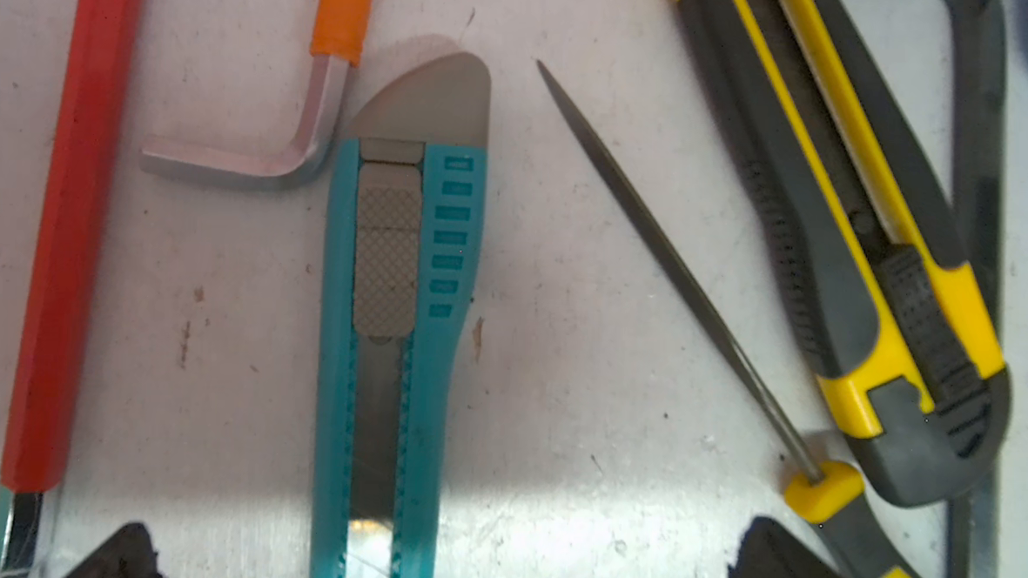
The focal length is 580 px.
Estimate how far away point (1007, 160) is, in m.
0.151
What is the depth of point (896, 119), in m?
0.132
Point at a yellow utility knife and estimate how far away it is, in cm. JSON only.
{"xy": [890, 318], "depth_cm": 13.0}
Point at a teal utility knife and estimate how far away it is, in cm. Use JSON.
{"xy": [408, 187], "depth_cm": 12.5}
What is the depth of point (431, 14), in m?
0.140
